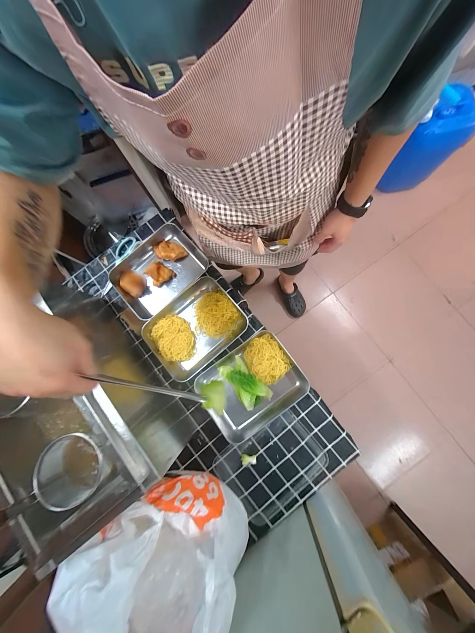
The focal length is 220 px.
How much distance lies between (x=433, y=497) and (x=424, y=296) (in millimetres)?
1073

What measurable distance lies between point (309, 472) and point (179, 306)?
56.5 cm

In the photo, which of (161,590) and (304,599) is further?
(304,599)

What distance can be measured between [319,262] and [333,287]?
168 millimetres

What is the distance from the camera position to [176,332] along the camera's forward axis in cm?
62.3

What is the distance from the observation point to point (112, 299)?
679 millimetres

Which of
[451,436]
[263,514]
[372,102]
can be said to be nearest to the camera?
[372,102]

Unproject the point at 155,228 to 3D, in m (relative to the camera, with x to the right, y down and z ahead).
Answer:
(-0.259, -0.279, 0.703)

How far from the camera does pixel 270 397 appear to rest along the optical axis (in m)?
0.607

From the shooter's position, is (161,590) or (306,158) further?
(161,590)

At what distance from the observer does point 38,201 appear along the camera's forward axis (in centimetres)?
28.9

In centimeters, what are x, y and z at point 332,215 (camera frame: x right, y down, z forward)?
(22.4, -24.0, 52.5)

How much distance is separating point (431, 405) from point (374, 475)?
48.8 cm

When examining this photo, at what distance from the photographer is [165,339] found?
61.6cm

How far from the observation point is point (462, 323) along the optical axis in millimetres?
1247

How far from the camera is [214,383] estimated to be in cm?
43.2

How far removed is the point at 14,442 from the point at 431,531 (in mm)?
1778

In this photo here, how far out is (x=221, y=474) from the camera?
0.582 metres

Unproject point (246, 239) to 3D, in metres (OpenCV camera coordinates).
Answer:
(0.019, -0.169, 0.486)

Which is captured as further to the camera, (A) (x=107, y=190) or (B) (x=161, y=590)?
(A) (x=107, y=190)

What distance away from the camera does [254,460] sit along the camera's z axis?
570 millimetres

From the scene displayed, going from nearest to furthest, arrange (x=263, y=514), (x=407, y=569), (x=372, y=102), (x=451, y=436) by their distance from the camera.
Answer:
1. (x=372, y=102)
2. (x=263, y=514)
3. (x=407, y=569)
4. (x=451, y=436)

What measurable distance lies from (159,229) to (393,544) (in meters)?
1.673
